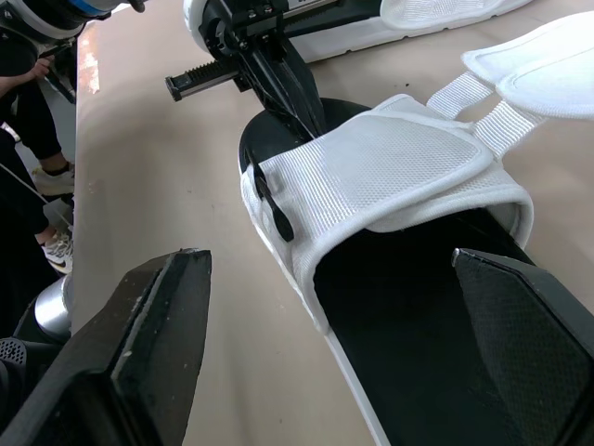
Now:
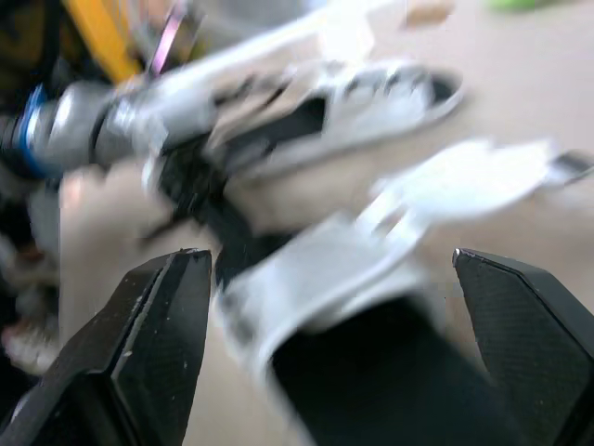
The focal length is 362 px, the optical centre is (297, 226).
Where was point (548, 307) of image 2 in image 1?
on the gripper
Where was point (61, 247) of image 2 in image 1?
[82, 134]
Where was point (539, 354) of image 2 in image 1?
on the gripper
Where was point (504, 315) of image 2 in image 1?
on the gripper
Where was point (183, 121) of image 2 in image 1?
out of view
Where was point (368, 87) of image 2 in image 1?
out of view
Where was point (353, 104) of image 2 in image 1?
out of view
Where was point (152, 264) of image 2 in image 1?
on the gripper
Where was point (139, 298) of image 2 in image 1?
on the gripper
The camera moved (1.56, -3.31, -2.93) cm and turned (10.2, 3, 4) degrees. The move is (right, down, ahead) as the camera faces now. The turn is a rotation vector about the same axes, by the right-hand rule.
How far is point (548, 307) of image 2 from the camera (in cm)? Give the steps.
Same point in image 1: it moves with the camera, so can't triangulate
Estimated depth ~ 6.6 cm
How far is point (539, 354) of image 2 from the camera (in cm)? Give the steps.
Same point in image 1: it moves with the camera, so can't triangulate
Estimated depth ~ 6.8 cm
